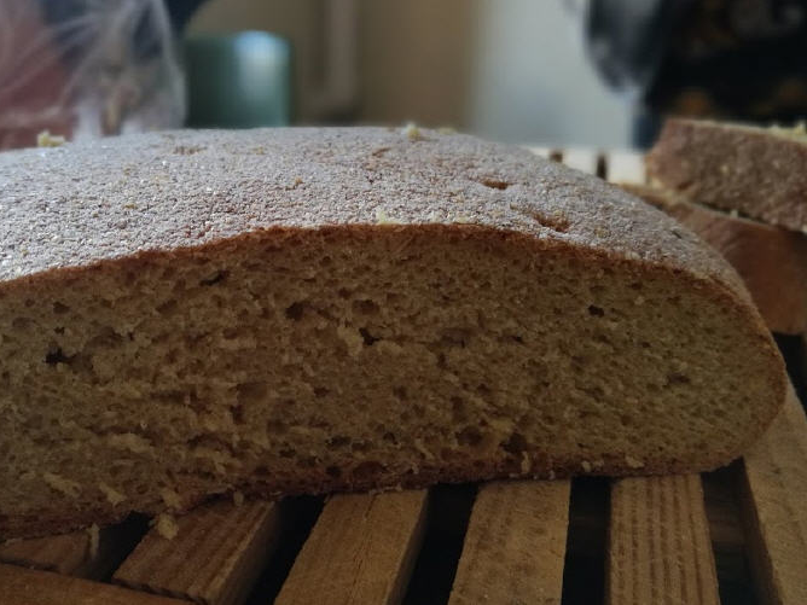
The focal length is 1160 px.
Q1. Could you figure out which of point (x=146, y=471) and the green cup at (x=238, y=80) is farther away? Reply in plain English.
A1. Depth comparison of point (x=146, y=471) and the green cup at (x=238, y=80): the farther is the green cup at (x=238, y=80).

Q2. Give me the range from the camera to point (x=88, y=457). Reply in plain English.
A2. The depth of point (x=88, y=457) is 50.1 cm.

Q3. Estimate the distance from the camera to point (x=596, y=243). Reply in plain English.
A3. Seen from the camera, point (x=596, y=243) lies at a depth of 49.3 cm.

